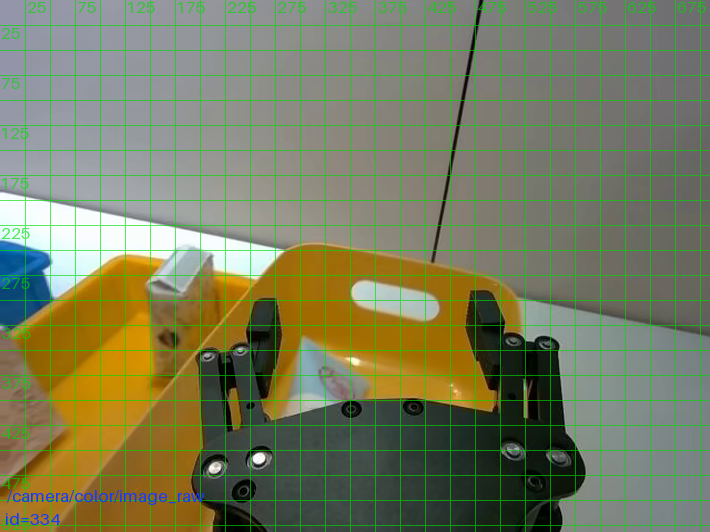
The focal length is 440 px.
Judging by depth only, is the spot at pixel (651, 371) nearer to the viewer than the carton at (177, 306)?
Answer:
no
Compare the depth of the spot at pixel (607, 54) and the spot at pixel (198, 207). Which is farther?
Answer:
That's the spot at pixel (198, 207).
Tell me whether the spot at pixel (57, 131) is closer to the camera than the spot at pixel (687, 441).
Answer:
no
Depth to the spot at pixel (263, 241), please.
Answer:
Looks like 54.1 cm.
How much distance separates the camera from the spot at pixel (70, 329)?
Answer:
About 37.5 cm from the camera.
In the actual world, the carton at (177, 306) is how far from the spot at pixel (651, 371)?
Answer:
I get 43.2 cm.
